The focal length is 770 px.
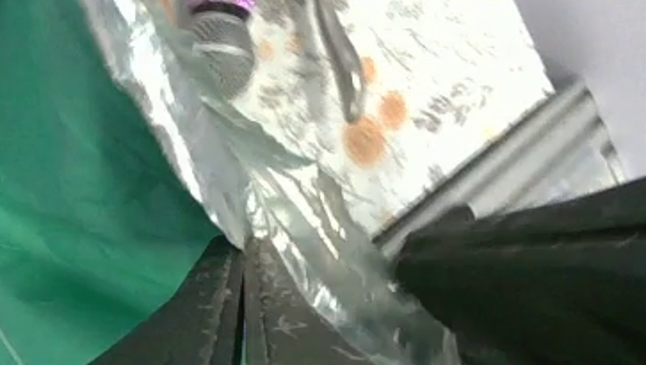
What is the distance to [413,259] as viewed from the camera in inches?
6.38

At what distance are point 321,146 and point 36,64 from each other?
1.392 ft

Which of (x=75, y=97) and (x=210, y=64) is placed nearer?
(x=75, y=97)

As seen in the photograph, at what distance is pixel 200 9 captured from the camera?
1.580 ft

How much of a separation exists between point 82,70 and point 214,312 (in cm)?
5.6

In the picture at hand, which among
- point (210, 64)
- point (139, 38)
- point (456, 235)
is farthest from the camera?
point (210, 64)

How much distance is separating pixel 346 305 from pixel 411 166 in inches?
18.44

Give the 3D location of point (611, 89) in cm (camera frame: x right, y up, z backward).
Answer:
(27.2, 8.9, -75.2)

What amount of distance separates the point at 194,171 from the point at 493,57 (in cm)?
59.7

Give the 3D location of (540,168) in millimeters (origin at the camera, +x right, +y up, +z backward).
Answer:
(192, 14, -706)

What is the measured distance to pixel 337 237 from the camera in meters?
0.152

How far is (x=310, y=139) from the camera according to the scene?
55.7 cm

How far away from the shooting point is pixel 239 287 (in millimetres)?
117

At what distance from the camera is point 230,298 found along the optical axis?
0.109 meters

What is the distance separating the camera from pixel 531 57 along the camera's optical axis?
0.719m

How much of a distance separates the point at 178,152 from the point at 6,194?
56 millimetres

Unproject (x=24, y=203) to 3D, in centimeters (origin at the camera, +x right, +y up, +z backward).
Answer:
(-6.4, -0.5, -15.7)

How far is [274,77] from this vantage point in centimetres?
54.4

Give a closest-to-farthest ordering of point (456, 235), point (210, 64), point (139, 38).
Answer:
point (139, 38), point (456, 235), point (210, 64)

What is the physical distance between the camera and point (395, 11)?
0.622m

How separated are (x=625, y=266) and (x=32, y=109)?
0.111 metres

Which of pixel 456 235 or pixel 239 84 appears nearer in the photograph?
pixel 456 235
